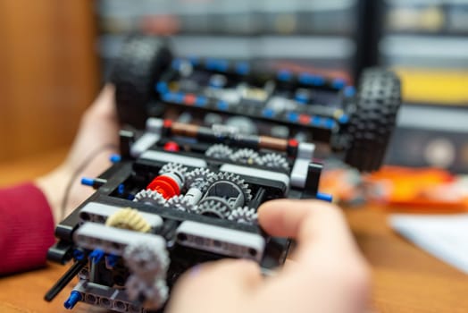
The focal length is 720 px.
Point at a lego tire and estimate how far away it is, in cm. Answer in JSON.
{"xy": [372, 119], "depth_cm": 47.5}
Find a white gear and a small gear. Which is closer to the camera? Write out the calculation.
White gear: pixel (232, 180), depth ≈ 39.1 cm
Small gear: pixel (128, 220), depth ≈ 35.1 cm
Comparison: 35.1 < 39.1
Closer: small gear
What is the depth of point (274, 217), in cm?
35.3
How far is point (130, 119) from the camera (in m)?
0.529
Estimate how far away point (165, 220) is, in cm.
36.2
